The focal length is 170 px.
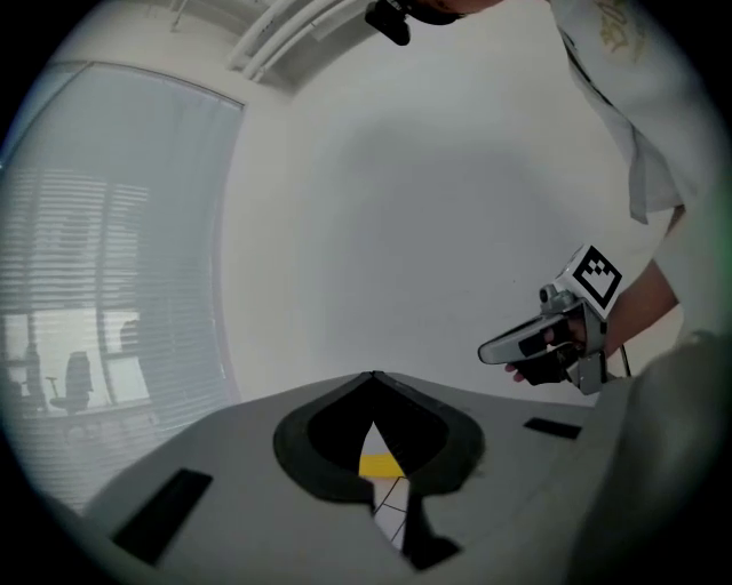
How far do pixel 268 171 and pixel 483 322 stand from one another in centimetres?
89.6

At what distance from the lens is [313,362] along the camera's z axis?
1.532ft

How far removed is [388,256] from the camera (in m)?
0.42

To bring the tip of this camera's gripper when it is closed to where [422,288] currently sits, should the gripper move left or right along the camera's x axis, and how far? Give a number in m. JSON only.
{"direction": "right", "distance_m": 0.123}

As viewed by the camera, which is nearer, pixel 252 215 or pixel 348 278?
pixel 348 278

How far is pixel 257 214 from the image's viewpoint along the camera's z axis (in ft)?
1.82

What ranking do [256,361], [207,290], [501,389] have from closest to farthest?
[501,389]
[207,290]
[256,361]

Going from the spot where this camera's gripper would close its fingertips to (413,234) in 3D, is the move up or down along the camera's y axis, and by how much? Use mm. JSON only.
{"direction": "up", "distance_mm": 192}

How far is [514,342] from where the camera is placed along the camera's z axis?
0.14m

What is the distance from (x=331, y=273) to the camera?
1.522 feet

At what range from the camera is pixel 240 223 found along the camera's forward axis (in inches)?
22.49

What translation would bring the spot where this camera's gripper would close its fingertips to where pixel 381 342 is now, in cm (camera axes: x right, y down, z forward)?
(2.8, 7.5, 30.6)

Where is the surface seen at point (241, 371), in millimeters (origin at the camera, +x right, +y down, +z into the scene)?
(-433, 282, 487)

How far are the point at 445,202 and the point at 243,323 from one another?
0.73m

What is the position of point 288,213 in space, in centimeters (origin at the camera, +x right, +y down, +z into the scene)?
(-26.1, -25.9, 51.7)

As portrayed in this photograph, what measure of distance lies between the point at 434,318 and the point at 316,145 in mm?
706

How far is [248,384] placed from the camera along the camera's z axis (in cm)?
49.2

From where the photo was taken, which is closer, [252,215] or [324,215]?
[324,215]

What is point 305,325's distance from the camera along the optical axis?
1.569ft

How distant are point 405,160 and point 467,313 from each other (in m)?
0.45

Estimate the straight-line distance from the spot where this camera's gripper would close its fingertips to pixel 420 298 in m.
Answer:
0.31

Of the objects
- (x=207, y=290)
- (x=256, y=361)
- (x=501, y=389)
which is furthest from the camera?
(x=256, y=361)

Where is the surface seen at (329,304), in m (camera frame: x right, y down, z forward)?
(-0.101, 0.038, 0.460)

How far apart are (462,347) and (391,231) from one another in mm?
331

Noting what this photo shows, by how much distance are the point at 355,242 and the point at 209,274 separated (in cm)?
50.9

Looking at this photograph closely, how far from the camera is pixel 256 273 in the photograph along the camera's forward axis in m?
0.54
